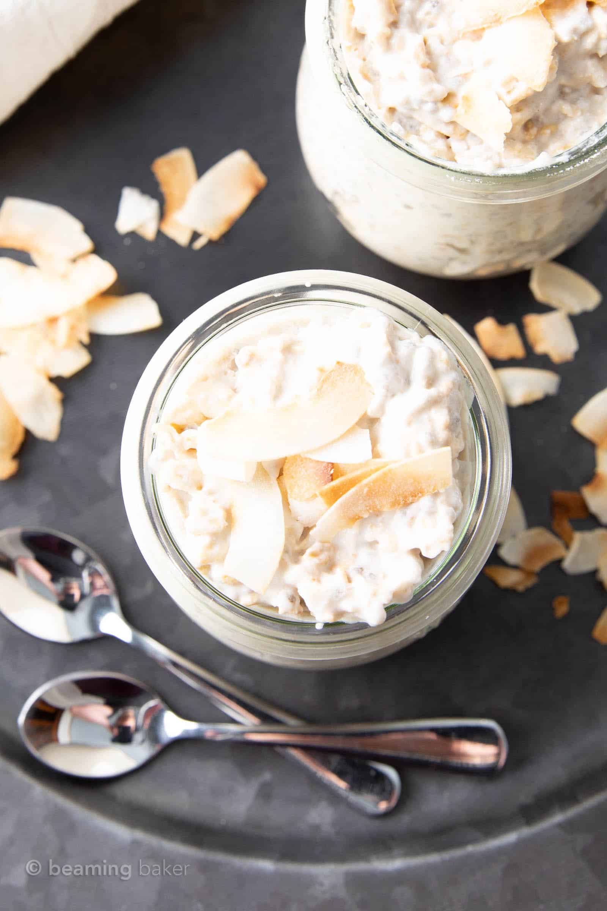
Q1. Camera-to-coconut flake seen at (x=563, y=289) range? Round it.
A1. The camera is 0.33m from the coconut flake seen at (x=563, y=289).

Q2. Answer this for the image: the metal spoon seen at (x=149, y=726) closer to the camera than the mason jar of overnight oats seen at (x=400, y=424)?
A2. No

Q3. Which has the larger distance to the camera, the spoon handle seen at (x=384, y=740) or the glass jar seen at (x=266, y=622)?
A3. The farther one is the spoon handle.

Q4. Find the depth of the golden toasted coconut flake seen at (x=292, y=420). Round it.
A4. 0.25m, roughly.

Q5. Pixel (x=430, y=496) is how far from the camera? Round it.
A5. Its depth is about 0.25m.

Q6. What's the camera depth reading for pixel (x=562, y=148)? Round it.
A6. Its depth is about 0.27m.

